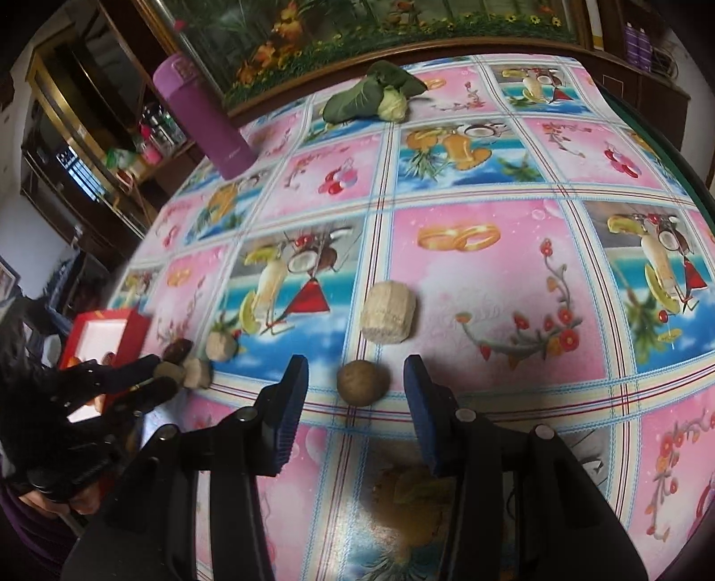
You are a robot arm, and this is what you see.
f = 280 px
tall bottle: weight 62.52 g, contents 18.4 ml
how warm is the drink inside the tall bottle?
i can't tell how warm anything inside the bottle is from a photo.
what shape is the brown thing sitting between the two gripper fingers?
it's round, like a small ball.
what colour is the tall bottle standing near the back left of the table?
purple
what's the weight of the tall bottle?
62.52 g
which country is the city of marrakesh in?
marrakesh is in morocco.
In the actual world, the brown round fruit at pixel x=361, y=382 is how far from the surface at x=258, y=443 in millimetres?
63 millimeters
